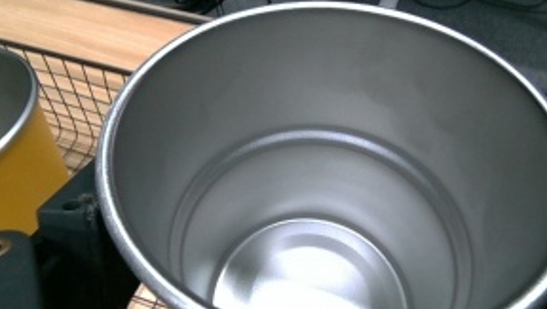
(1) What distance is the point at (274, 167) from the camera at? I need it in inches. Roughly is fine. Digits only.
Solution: 5
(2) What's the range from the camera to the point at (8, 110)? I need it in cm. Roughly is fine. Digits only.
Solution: 20
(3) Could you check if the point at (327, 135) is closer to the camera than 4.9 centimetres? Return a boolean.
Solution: false
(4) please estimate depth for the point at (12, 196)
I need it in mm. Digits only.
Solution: 155
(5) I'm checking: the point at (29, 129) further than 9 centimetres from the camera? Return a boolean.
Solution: true
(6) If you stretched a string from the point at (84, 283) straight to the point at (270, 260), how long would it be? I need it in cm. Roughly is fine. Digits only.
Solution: 6
